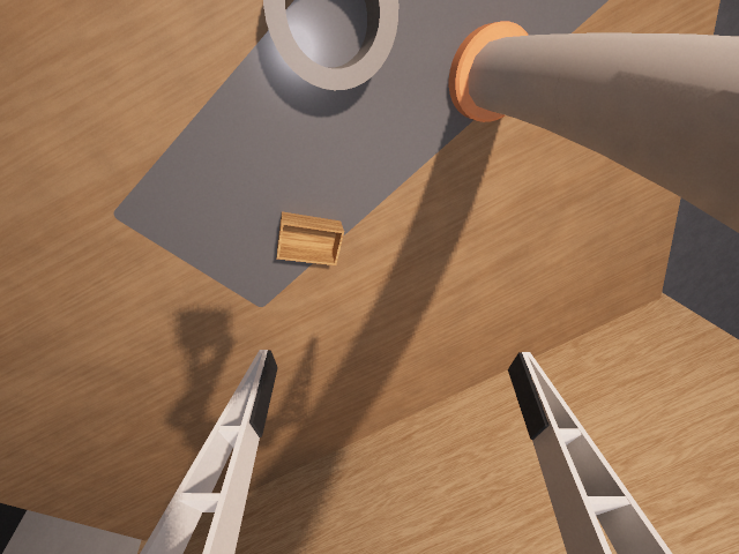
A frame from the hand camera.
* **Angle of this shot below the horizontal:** 54 deg
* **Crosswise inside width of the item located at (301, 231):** 4 centimeters
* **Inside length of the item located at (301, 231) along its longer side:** 7 centimeters
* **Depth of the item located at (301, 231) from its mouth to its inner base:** 3 centimeters
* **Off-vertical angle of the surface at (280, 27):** 90 deg
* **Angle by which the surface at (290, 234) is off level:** 0 deg
